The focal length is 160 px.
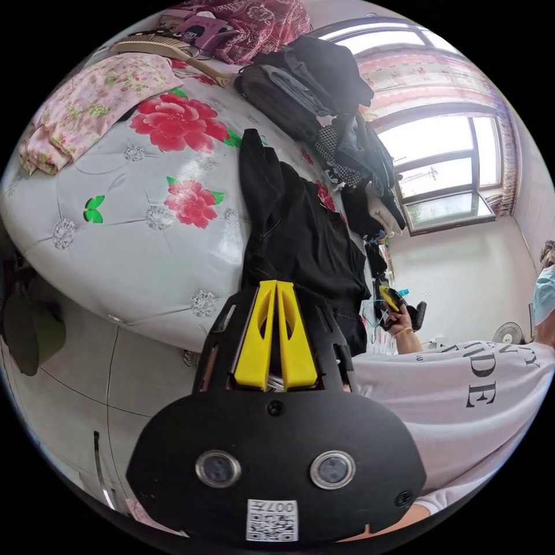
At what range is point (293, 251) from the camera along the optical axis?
350 mm

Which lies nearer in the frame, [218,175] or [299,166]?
[218,175]

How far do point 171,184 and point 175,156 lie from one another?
5.8 cm

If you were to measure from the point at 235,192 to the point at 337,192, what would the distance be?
2.232 ft

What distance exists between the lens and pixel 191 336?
0.186 metres

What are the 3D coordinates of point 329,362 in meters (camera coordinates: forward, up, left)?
(0.067, -0.036, -0.023)

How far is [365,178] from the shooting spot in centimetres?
56.8

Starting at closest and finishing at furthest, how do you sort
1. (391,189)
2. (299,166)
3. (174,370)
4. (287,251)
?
(287,251)
(299,166)
(391,189)
(174,370)

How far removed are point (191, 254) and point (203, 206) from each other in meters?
0.080

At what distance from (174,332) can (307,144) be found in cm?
83.4

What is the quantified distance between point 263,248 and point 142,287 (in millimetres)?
198

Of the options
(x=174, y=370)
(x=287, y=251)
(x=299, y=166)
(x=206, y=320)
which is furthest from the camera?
(x=174, y=370)

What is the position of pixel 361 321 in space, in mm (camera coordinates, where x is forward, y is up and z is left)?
(596, -155, -333)

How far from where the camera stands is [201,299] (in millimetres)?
191

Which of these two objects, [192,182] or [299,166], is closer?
[192,182]

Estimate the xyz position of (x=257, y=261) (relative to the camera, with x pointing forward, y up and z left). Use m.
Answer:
(0.237, 0.031, 0.031)

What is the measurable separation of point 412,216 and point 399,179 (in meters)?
0.595

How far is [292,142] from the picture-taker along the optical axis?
1.571 feet

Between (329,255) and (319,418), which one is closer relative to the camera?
(319,418)

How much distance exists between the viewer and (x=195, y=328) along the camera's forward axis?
185 mm

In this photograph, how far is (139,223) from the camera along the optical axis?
0.460 feet

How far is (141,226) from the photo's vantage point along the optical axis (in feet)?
0.465

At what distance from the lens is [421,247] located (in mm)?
1834
